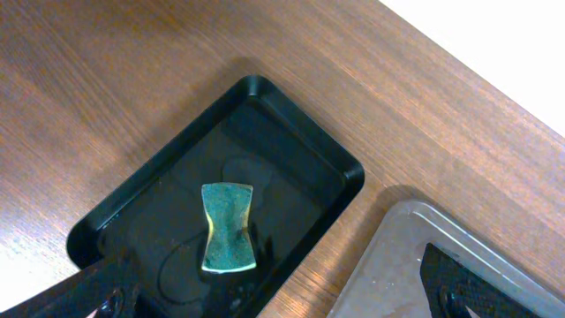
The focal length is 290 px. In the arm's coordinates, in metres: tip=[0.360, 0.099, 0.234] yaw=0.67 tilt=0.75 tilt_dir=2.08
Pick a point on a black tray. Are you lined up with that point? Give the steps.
Black tray: at (253, 142)
Spot straight below the gripper: (251, 248)
Gap right in the image ≈ 0.000 m
Gap up in the image ≈ 0.126 m
Image right, in the arm's axes = (cos(yaw), sin(yaw)) = (cos(0.67), sin(0.67)) = (0.784, 0.621)
Image up, in the arm's axes = (-sin(yaw), cos(yaw)) = (-0.621, 0.784)
Move = gap right · image right + gap up · image up = 0.000 · (0.784, 0.621) + 0.126 · (-0.621, 0.784) = (-0.078, 0.099) m
Goal = tip + move = (0.360, 0.099) + (-0.078, 0.099) = (0.282, 0.198) m
Distance to move = √((-0.078)² + 0.099²) = 0.126 m
Lined up (within 0.02 m)? 0.126 ≥ 0.02, so no
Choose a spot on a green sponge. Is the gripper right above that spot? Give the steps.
Green sponge: at (226, 197)
Spot straight below the gripper: (251, 248)
Gap right in the image ≈ -0.028 m
Gap up in the image ≈ 0.052 m
Image right, in the arm's axes = (cos(yaw), sin(yaw)) = (cos(0.67), sin(0.67)) = (0.784, 0.621)
Image up, in the arm's axes = (-sin(yaw), cos(yaw)) = (-0.621, 0.784)
Move = gap right · image right + gap up · image up = -0.028 · (0.784, 0.621) + 0.052 · (-0.621, 0.784) = (-0.054, 0.023) m
Goal = tip + move = (0.360, 0.099) + (-0.054, 0.023) = (0.306, 0.122) m
Distance to move = √((-0.054)² + 0.023²) = 0.059 m
Lined up (within 0.02 m)? 0.059 ≥ 0.02, so no
